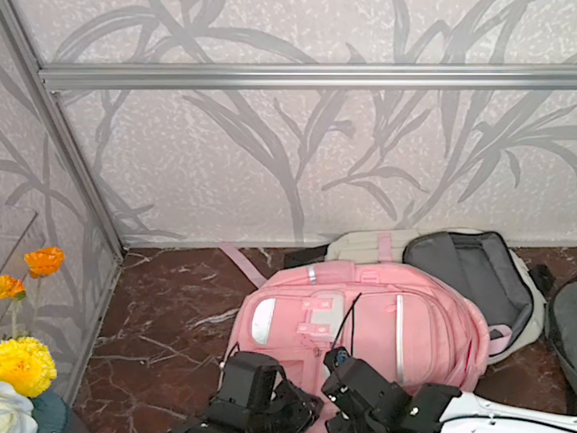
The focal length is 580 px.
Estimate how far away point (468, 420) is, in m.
0.59
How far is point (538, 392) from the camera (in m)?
1.02
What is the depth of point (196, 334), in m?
1.09
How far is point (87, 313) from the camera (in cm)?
116.6
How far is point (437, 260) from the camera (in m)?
1.18
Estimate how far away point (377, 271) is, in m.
1.11
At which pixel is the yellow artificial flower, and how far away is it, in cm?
(26, 364), 68.1 cm
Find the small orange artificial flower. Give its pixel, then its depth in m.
(40, 263), 0.750 m
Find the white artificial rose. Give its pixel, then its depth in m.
(8, 427), 0.613 m
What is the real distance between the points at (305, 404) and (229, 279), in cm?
47.4
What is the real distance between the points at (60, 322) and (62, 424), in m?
0.28
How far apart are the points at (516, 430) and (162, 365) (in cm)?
71.2
